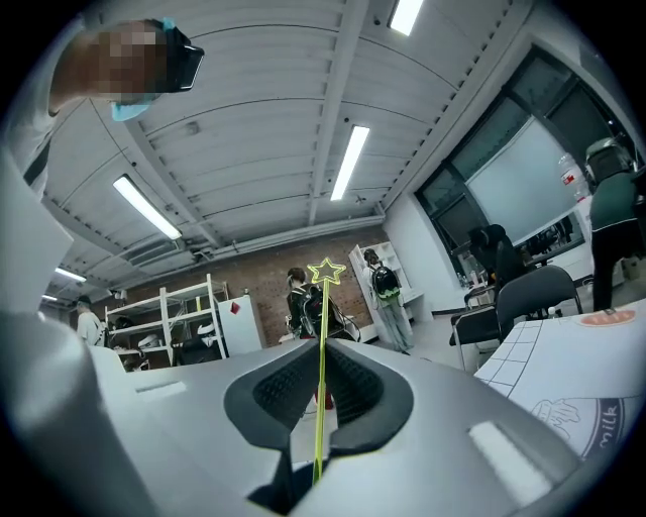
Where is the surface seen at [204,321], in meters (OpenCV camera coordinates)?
(-2.179, 1.079, 2.296)

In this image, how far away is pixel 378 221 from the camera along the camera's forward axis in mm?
3565

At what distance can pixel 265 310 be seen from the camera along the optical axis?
108.45 inches

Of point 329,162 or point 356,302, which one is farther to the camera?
point 356,302

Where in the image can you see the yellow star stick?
(325, 304)

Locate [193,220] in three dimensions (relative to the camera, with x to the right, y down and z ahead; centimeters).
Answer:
(-199.5, -65.3, 189.4)

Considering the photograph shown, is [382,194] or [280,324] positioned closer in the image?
[280,324]

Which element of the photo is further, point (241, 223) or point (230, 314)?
point (241, 223)

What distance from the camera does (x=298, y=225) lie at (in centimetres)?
341.4

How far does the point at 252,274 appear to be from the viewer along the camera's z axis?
115.79 inches

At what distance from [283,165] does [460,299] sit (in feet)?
11.67

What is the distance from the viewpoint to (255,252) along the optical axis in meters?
3.10

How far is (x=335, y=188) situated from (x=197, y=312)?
2.84m

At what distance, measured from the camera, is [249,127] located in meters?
1.22

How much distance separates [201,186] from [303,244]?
7.162 feet

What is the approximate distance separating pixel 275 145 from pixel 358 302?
118.59 inches

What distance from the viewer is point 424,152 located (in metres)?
2.02

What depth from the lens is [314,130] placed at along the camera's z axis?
4.900ft
